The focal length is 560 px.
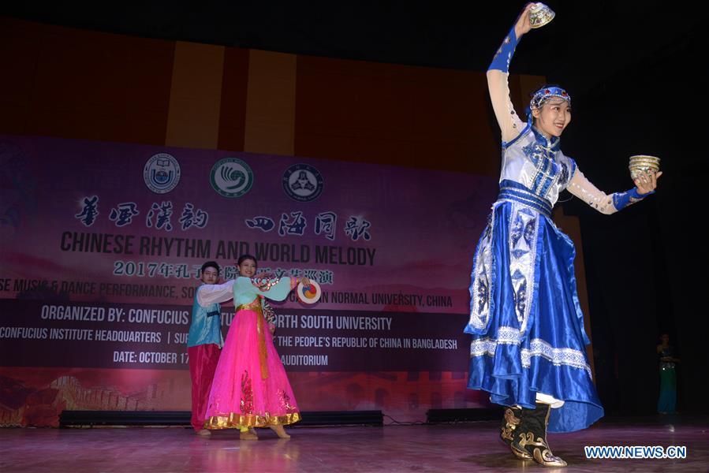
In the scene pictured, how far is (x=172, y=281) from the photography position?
217 inches

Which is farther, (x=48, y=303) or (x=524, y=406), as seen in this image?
(x=48, y=303)

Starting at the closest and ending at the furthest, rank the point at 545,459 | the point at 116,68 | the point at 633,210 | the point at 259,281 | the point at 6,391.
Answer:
the point at 545,459
the point at 259,281
the point at 6,391
the point at 116,68
the point at 633,210

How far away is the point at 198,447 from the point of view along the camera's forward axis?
10.1 ft

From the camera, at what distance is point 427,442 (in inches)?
129

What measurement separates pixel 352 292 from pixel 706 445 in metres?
3.62

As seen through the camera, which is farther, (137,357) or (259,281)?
(137,357)

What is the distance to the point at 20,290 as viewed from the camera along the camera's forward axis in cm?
517

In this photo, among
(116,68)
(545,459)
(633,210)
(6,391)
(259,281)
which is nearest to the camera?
(545,459)

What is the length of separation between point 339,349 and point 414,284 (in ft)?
3.49

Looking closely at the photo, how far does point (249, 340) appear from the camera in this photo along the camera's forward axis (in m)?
3.83

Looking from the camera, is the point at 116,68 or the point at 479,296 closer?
the point at 479,296

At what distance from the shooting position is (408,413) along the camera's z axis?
5719 millimetres

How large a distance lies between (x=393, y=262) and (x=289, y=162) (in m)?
1.56

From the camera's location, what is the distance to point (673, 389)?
7.33 m

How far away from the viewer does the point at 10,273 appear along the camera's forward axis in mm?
5203

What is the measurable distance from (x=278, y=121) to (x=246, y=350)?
3.08 m

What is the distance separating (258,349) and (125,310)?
2137mm

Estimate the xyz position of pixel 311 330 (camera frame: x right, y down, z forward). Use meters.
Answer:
(-0.44, 0.95, 5.65)

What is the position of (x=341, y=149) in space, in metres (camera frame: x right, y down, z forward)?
(-0.15, -0.97, 6.23)

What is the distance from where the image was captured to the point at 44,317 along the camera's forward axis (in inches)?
203

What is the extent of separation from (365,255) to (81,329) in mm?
2824

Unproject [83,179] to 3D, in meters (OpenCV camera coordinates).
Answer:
(-2.69, -0.57, 5.57)
